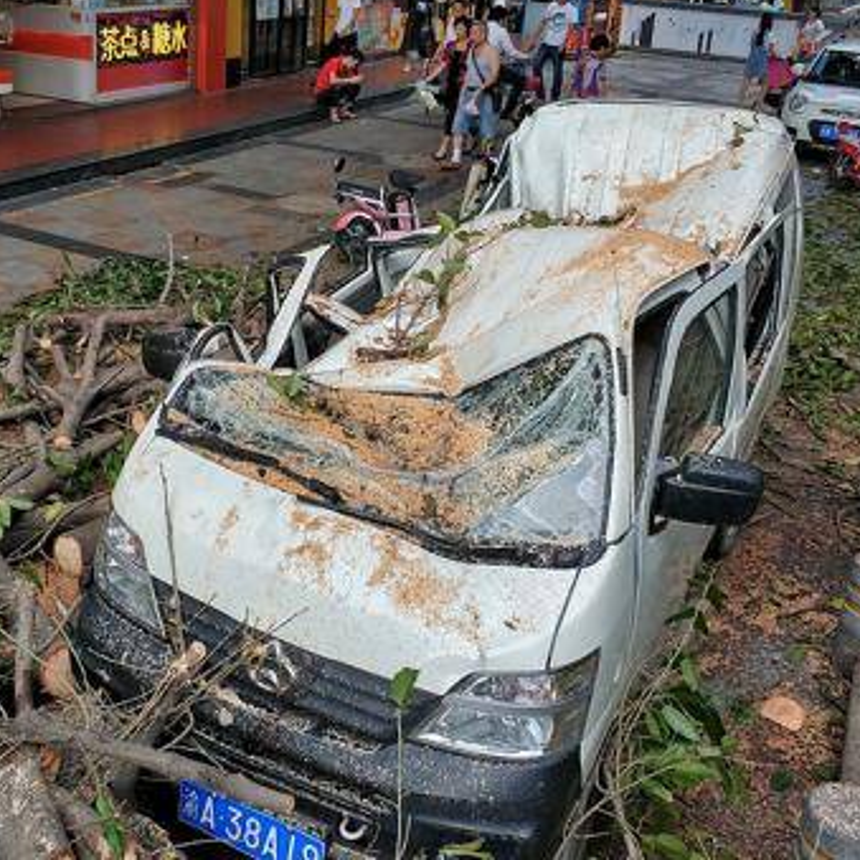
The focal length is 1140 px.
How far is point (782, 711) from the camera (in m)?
4.469
